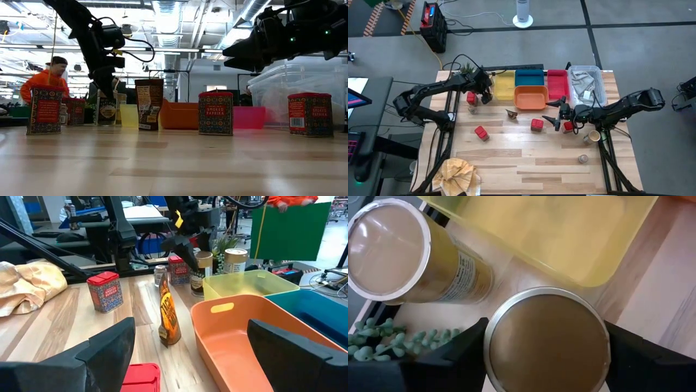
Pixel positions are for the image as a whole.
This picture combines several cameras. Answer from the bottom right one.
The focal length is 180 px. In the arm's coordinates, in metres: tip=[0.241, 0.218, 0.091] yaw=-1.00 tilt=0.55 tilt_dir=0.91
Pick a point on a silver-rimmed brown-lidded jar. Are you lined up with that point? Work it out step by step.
Silver-rimmed brown-lidded jar: pixel (546, 340)
Where the gripper would land: (539, 326)
Offset right in the image ~ 0.007 m
Offset up in the image ~ -0.006 m
Image right, in the arm's axes = (cos(yaw), sin(yaw)) = (cos(-1.00), sin(-1.00)) = (0.540, -0.841)
Image up, in the arm's axes = (-sin(yaw), cos(yaw)) = (0.841, 0.540)
Move = offset right * image right + offset up * image up = 0.007 * (0.540, -0.841) + (-0.006) * (0.841, 0.540) = (-0.001, -0.009) m
Target = tip + move = (0.241, 0.218) + (-0.001, -0.009) = (0.240, 0.209) m
Length of the move = sqrt((-0.001)**2 + (-0.009)**2) = 0.009 m
Lined up (within 0.02 m)? 0.009 < 0.02, so yes
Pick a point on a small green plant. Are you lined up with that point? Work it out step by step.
Small green plant: pixel (398, 340)
Where the gripper would land: (539, 326)
Offset right in the image ~ -0.137 m
Offset up in the image ~ -0.013 m
Image right, in the arm's axes = (cos(yaw), sin(yaw)) = (cos(-1.00), sin(-1.00)) = (0.540, -0.841)
Image up, in the arm's axes = (-sin(yaw), cos(yaw)) = (0.841, 0.540)
Move = offset right * image right + offset up * image up = -0.137 * (0.540, -0.841) + (-0.013) * (0.841, 0.540) = (-0.085, 0.108) m
Target = tip + move = (0.241, 0.218) + (-0.085, 0.108) = (0.156, 0.326) m
Length of the move = sqrt((-0.085)**2 + 0.108**2) = 0.137 m
Lined up (within 0.02 m)? 0.137 >= 0.02, so no
